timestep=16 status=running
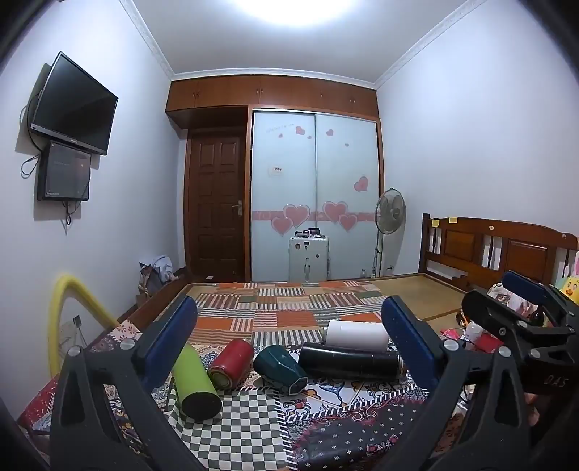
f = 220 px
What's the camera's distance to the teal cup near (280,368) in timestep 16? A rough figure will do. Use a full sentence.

The distance between the lens and the teal cup near (280,368) in timestep 16 is 13 inches.

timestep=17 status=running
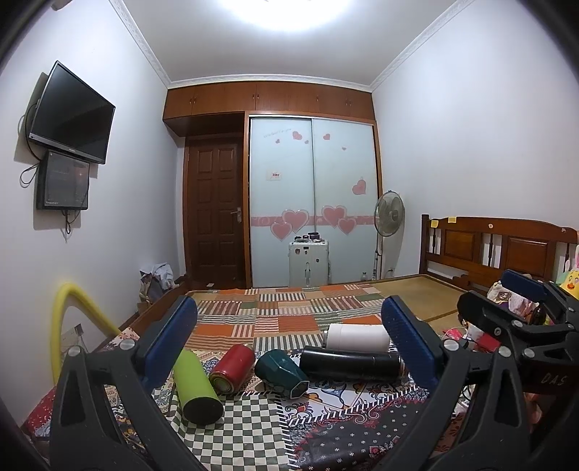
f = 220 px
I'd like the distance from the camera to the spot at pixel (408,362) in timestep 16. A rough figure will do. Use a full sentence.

The distance from the camera to the spot at pixel (408,362) in timestep 16 is 3 inches.

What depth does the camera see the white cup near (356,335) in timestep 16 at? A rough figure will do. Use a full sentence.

The white cup near (356,335) in timestep 16 is at a depth of 16 inches.

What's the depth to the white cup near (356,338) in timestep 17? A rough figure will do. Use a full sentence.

The white cup near (356,338) in timestep 17 sits 16 inches from the camera.

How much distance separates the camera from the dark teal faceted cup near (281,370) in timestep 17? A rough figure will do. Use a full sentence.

The estimated depth of the dark teal faceted cup near (281,370) in timestep 17 from the camera is 13 inches.

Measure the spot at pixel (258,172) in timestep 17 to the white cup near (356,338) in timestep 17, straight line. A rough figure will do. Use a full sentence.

The spot at pixel (258,172) in timestep 17 and the white cup near (356,338) in timestep 17 are 84 inches apart.

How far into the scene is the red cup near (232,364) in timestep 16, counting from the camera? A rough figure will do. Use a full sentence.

The range from the camera to the red cup near (232,364) in timestep 16 is 13 inches.

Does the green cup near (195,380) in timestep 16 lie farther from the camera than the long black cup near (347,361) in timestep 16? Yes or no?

No.

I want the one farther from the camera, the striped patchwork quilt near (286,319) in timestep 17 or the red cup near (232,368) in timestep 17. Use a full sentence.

Between the striped patchwork quilt near (286,319) in timestep 17 and the red cup near (232,368) in timestep 17, the more distant from the lens is the striped patchwork quilt.

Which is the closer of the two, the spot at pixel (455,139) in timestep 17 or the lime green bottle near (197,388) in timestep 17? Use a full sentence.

Of the spot at pixel (455,139) in timestep 17 and the lime green bottle near (197,388) in timestep 17, the shallower in depth is the lime green bottle near (197,388) in timestep 17.

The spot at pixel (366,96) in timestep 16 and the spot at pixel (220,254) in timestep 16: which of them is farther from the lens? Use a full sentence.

Ranking the spot at pixel (366,96) in timestep 16 and the spot at pixel (220,254) in timestep 16 by depth, the farther comes out as the spot at pixel (220,254) in timestep 16.

